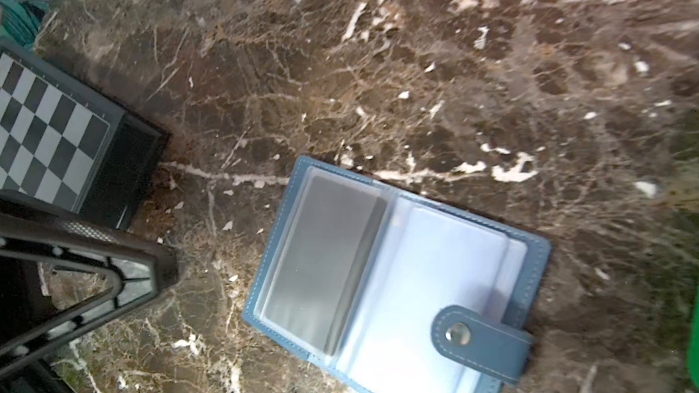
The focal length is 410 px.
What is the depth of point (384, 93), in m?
0.250
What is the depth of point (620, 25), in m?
0.198
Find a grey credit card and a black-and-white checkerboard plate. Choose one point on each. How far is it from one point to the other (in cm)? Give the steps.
Grey credit card: at (321, 251), depth ≈ 23.9 cm
Black-and-white checkerboard plate: at (35, 131), depth ≈ 35.3 cm
Gap across the image ≈ 27.8 cm
Depth gap = 35.3 − 23.9 = 11.4 cm
Straight-line distance = √(gap across the image² + depth gap²) = √(27.8² + 11.4²) = 30.0 cm
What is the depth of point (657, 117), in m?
0.185
